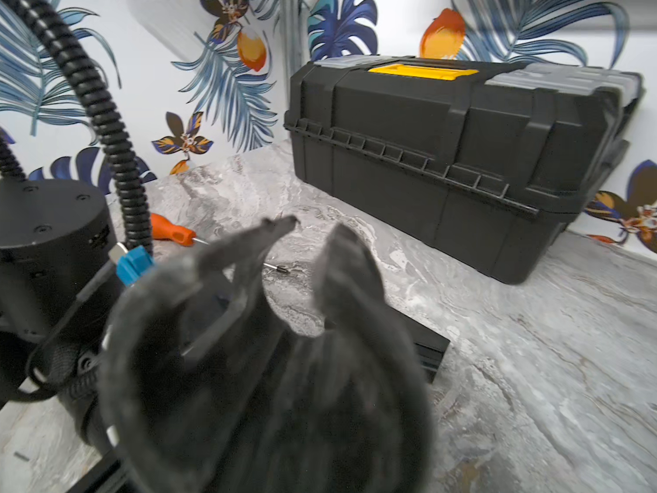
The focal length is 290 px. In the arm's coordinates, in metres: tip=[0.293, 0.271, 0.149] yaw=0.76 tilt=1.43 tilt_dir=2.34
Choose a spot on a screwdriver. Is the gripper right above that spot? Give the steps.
Screwdriver: at (164, 230)
Spot straight below the gripper: below the picture
Offset right in the picture ≈ -0.196 m
Offset up in the picture ≈ 0.301 m
Picture right, in the arm's axes = (cos(yaw), sin(yaw)) = (cos(0.76), sin(0.76)) = (0.725, 0.689)
Picture up, in the arm's axes = (-sin(yaw), cos(yaw)) = (-0.689, 0.725)
Move = offset right · picture right + offset up · picture up = -0.196 · (0.725, 0.689) + 0.301 · (-0.689, 0.725) = (-0.349, 0.083) m
New position = tip + move = (0.293, 0.271) + (-0.349, 0.083) = (-0.056, 0.354) m
Length of the move = √((-0.349)² + 0.083²) = 0.359 m
Lined up (within 0.02 m)? 0.359 ≥ 0.02, so no
